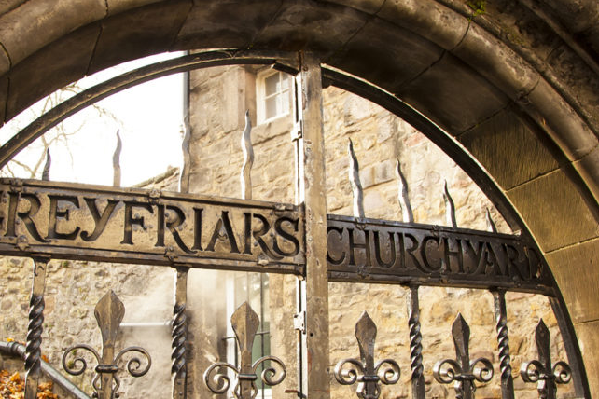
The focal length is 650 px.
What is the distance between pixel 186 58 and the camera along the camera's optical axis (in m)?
2.44

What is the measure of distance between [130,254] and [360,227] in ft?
3.05

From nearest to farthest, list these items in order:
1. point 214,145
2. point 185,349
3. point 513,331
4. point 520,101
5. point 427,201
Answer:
point 185,349 < point 520,101 < point 513,331 < point 427,201 < point 214,145

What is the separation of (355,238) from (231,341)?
4.96 m

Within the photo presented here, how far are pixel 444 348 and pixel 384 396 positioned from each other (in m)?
0.68

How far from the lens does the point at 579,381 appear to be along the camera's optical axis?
287cm

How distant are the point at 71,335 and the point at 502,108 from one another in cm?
694

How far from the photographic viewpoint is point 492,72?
8.58ft

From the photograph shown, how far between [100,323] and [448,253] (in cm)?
150

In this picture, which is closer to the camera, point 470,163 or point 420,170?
point 470,163

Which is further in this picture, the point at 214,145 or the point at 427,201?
the point at 214,145

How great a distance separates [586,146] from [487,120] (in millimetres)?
404

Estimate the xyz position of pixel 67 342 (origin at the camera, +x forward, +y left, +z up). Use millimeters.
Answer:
(8144, 2982, -1840)

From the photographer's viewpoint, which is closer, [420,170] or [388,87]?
[388,87]

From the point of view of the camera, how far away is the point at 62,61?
2.10 meters

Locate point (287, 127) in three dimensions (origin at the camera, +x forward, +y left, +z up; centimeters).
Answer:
(687, 13, 75)

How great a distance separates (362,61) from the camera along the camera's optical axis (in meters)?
2.71

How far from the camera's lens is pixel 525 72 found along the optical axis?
8.60ft

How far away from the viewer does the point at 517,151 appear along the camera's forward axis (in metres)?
2.86

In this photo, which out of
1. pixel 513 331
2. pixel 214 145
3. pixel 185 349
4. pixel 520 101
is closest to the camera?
pixel 185 349

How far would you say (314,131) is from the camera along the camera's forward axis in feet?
8.17

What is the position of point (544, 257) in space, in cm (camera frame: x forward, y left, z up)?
(297, -108, -26)

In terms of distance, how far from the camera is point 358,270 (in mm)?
2545
